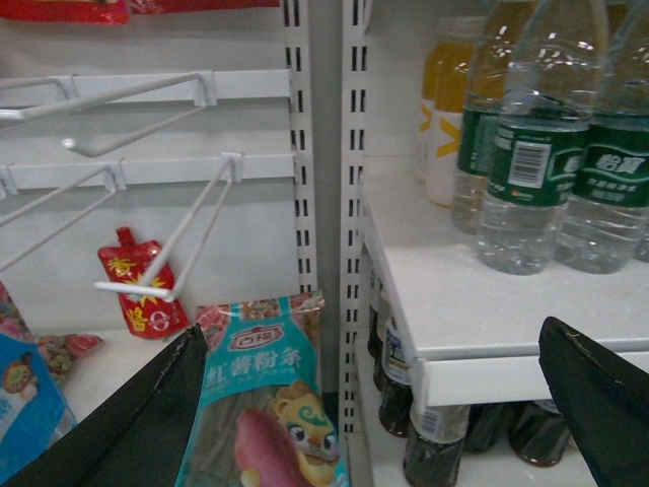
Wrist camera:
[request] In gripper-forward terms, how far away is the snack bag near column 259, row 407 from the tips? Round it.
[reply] 0.23 meters
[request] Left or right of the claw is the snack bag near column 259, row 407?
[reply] left
